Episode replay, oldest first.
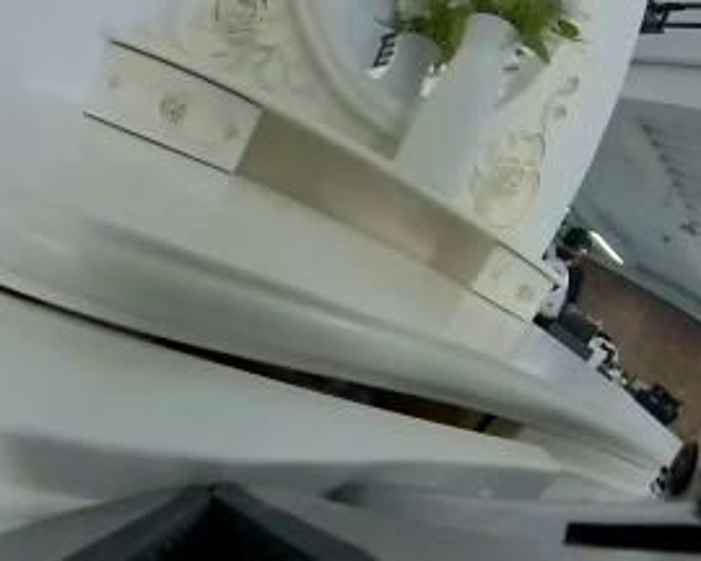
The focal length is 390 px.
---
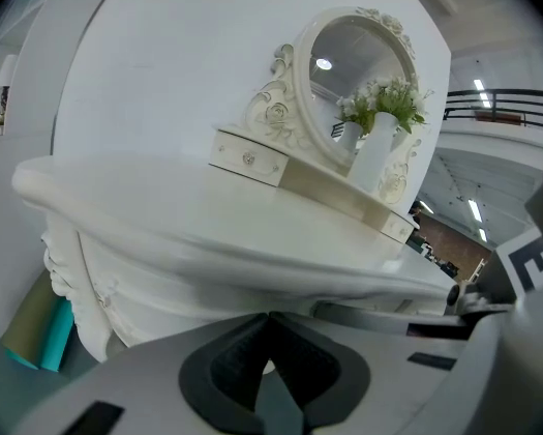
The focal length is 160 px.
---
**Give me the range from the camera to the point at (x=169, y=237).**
About 65 millimetres.

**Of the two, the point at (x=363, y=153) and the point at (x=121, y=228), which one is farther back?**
The point at (x=363, y=153).

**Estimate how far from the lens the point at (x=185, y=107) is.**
About 359 millimetres.

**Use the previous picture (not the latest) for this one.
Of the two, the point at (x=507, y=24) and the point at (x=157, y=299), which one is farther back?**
The point at (x=507, y=24).

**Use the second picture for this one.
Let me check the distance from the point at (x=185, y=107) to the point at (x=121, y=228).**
About 467 millimetres.

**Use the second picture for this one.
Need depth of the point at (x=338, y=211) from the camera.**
About 458 millimetres.

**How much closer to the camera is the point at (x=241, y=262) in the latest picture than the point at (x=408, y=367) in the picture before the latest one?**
104 millimetres.

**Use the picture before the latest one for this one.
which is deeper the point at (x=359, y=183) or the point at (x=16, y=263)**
The point at (x=359, y=183).

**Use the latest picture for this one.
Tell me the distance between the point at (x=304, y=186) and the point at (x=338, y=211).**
About 129 millimetres.

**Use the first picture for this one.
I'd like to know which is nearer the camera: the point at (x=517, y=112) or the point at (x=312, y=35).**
The point at (x=312, y=35).

